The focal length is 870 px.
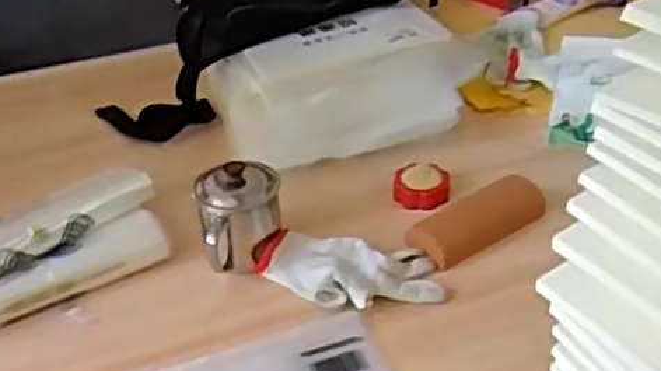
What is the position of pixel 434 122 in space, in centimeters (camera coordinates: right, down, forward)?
(12.5, -7.6, 104.3)

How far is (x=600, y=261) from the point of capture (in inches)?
23.07

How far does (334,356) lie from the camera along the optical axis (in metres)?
0.807

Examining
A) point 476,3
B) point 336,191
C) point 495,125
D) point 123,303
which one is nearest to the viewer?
point 123,303

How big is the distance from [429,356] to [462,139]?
0.377 m

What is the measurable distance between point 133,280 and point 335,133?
0.992 ft

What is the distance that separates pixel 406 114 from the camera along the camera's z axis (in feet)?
3.451

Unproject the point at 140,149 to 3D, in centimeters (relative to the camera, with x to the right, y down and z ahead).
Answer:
(-24.1, -4.6, 109.8)

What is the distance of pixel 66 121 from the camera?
115.5cm

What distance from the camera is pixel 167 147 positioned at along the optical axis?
109.9 centimetres

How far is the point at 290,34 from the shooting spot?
114.0 cm

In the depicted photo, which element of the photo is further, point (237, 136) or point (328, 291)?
point (237, 136)

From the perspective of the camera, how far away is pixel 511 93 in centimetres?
115.0

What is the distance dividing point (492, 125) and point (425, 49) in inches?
5.63

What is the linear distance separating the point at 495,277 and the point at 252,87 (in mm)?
382

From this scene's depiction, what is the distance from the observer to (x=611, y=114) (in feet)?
1.797

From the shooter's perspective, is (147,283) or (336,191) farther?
(336,191)

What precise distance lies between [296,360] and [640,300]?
0.344 meters

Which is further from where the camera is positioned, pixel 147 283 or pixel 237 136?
pixel 237 136

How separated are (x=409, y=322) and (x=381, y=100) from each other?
1.047 ft

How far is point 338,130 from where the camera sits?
1044 millimetres

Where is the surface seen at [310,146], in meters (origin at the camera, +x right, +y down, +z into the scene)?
(-0.024, -0.047, 1.037)

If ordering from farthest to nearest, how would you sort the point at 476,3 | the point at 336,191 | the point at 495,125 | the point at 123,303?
the point at 476,3 > the point at 495,125 > the point at 336,191 > the point at 123,303
